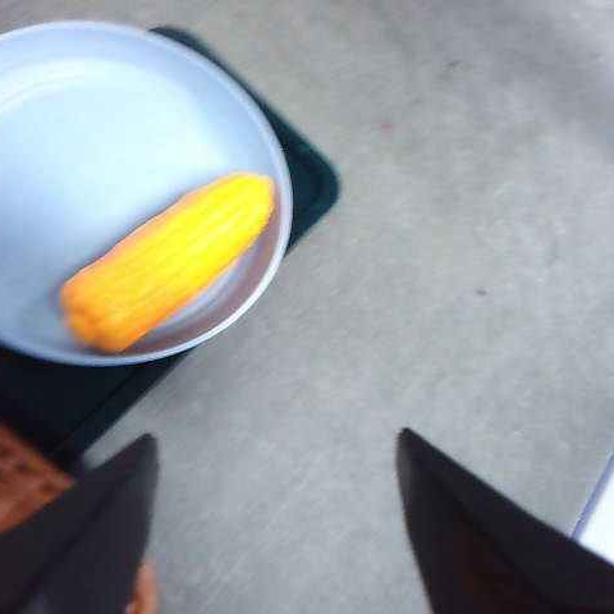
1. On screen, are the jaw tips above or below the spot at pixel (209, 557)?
above
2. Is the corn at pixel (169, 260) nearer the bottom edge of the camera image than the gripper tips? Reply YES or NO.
NO
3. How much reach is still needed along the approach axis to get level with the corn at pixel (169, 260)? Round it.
18 cm
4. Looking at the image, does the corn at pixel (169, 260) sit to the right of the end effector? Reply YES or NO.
NO
